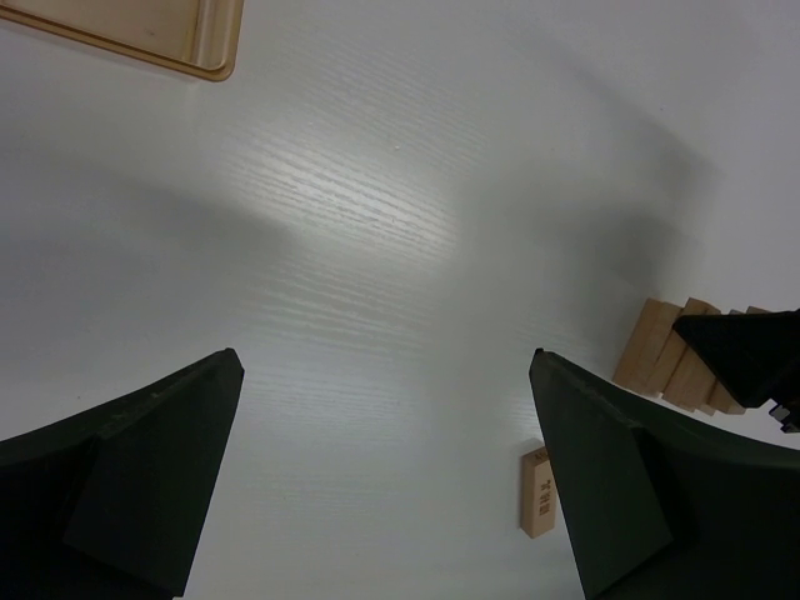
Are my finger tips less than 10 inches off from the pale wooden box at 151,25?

yes

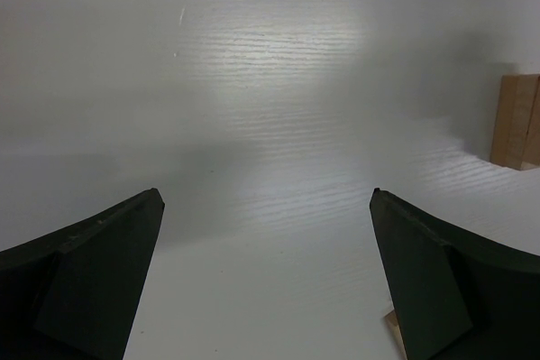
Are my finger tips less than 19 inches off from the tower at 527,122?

yes

